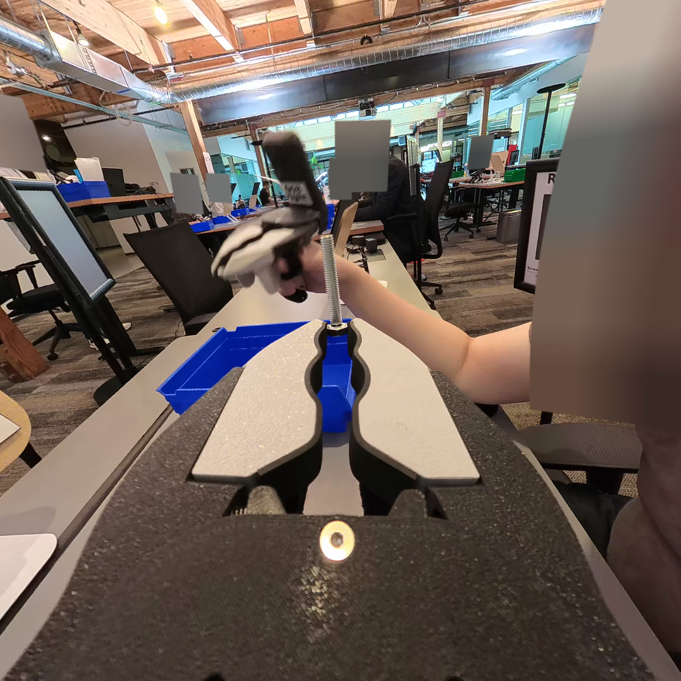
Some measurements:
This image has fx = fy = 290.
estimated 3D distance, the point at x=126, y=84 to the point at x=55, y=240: 535.8 cm
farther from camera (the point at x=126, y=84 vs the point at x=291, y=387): The point at x=126, y=84
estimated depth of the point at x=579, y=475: 102.0 cm
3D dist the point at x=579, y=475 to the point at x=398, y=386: 133.4 cm
